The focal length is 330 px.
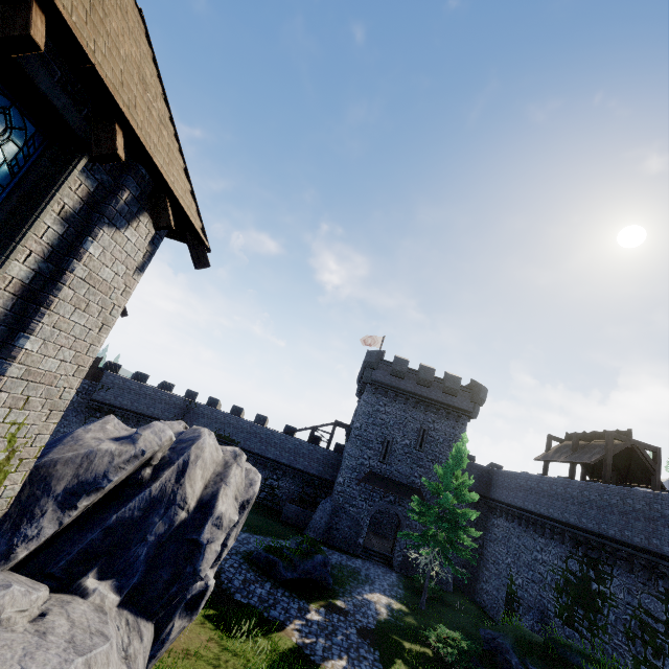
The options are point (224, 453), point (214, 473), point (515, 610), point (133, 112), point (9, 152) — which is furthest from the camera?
point (515, 610)

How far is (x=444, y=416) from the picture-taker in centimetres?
3114

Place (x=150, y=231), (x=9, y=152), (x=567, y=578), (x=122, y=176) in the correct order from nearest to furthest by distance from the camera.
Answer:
(x=9, y=152) < (x=122, y=176) < (x=150, y=231) < (x=567, y=578)

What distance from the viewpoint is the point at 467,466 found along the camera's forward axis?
32.0m

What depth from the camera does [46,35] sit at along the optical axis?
138 inches

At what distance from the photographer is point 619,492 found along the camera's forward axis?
17500mm

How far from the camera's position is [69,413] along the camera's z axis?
28.1 m

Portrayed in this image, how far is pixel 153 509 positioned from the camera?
646 cm

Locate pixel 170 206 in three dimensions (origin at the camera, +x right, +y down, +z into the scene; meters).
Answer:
(-2.91, -2.28, 5.96)

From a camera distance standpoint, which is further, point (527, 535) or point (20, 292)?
point (527, 535)

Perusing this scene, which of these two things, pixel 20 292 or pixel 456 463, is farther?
pixel 456 463

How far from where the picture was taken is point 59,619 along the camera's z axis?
427 centimetres

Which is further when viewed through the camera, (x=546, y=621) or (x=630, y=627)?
(x=546, y=621)

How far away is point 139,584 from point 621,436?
84.0 feet

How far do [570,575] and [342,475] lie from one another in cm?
1654

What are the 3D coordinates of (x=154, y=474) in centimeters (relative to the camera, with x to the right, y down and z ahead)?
(-374, 290, 694)

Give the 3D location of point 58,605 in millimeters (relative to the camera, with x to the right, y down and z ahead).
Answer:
(-3900, 3827, 4719)

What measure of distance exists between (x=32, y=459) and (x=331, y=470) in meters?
29.9

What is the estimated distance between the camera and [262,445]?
109 feet

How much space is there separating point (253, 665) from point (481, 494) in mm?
26720

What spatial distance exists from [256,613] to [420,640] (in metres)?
8.88

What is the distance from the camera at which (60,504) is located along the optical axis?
5363 mm

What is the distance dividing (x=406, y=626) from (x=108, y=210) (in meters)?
21.8
